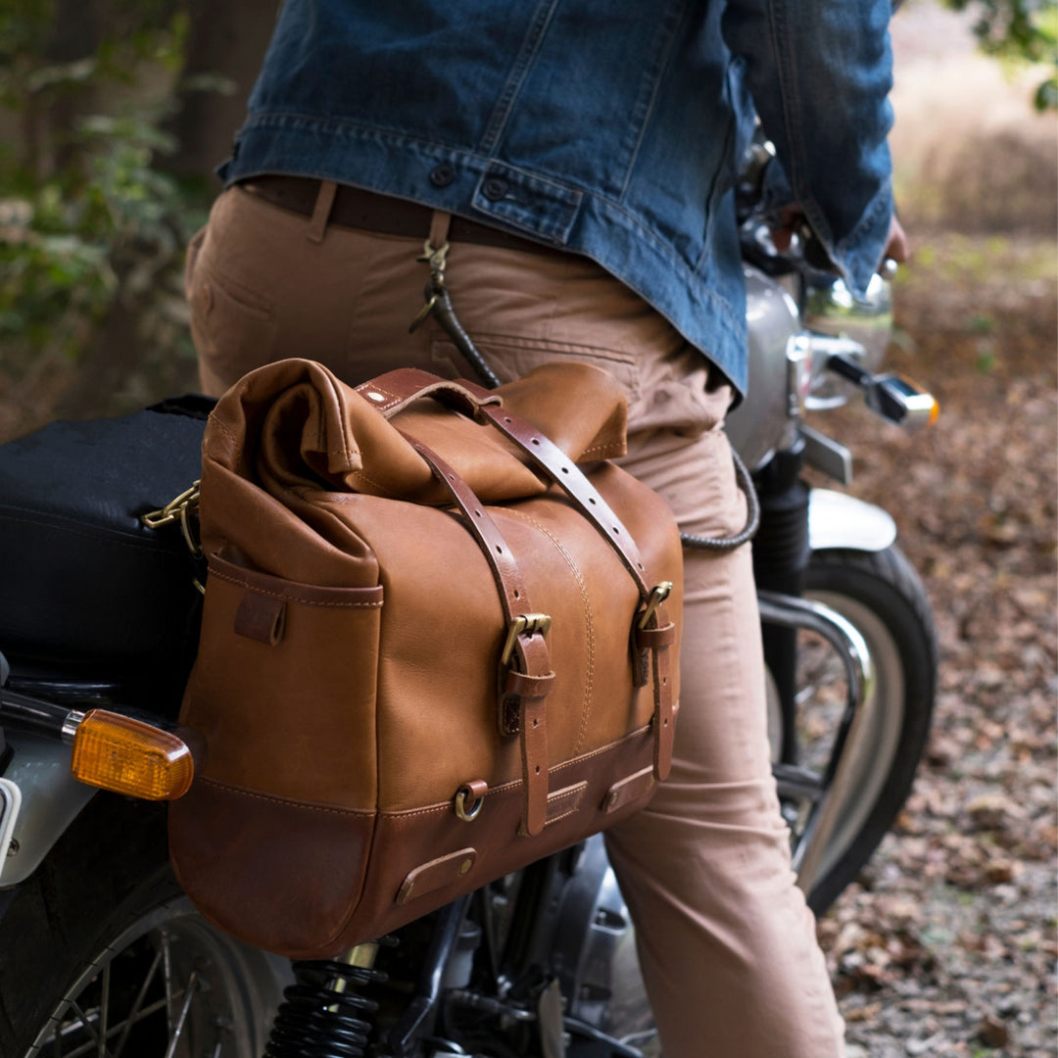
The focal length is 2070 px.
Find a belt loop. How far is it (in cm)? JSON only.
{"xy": [321, 211], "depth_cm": 168.7}
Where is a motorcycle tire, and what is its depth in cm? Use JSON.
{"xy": [897, 698], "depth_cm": 246.7}
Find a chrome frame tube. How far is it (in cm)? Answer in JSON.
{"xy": [848, 721], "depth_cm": 216.5}
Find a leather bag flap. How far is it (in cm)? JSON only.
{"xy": [379, 446], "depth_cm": 140.6}
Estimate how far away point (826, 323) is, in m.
2.264
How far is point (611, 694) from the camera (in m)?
1.556
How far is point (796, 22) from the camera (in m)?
1.634
